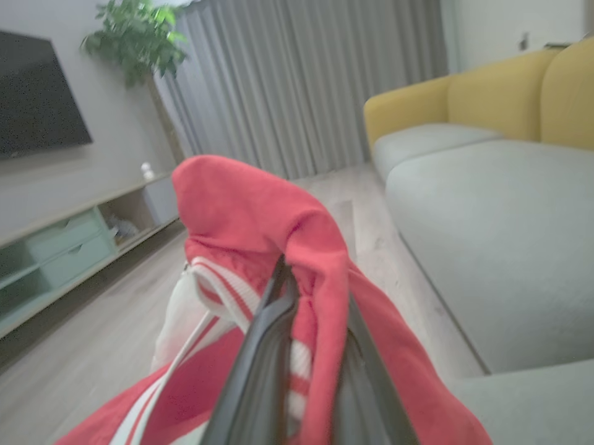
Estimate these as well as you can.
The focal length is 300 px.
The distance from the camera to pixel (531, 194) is 65 cm.
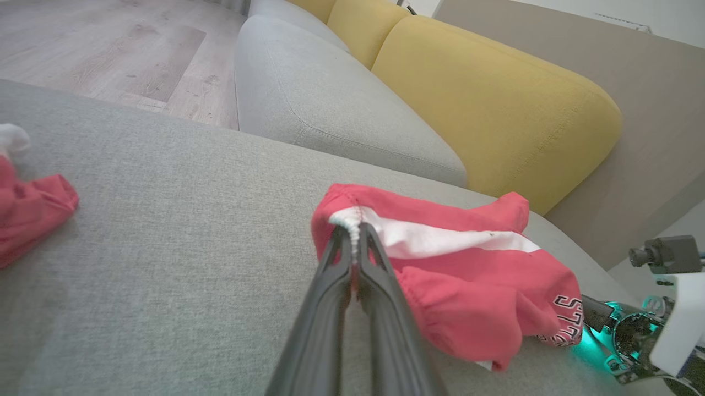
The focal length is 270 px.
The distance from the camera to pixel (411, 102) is 113 cm.
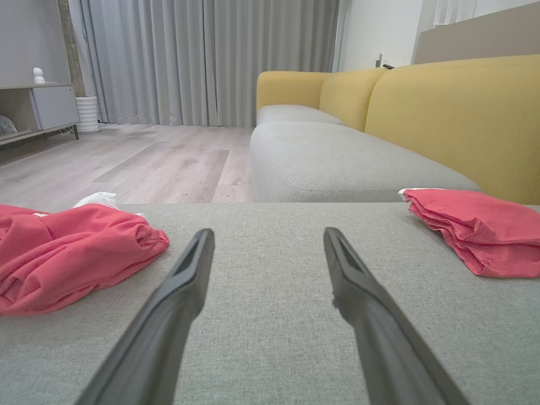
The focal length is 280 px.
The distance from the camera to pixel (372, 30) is 231 cm.
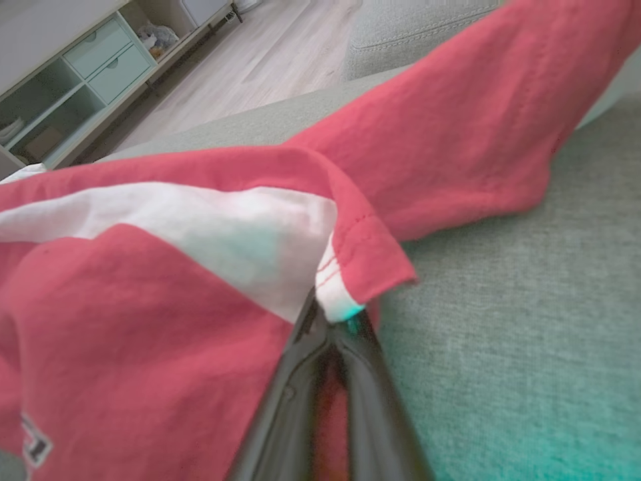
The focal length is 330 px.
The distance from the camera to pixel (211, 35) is 285 cm.
